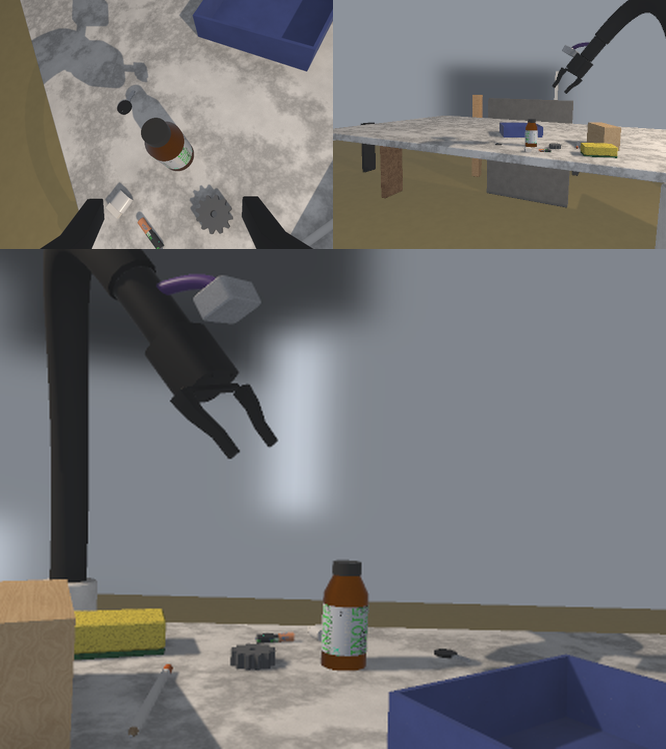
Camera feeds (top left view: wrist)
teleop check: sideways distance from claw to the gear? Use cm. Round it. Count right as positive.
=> +4
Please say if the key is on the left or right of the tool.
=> left
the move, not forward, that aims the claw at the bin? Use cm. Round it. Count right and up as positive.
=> +17, +15
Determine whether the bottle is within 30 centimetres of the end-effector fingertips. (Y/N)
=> Y
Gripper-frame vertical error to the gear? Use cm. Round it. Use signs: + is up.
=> -11
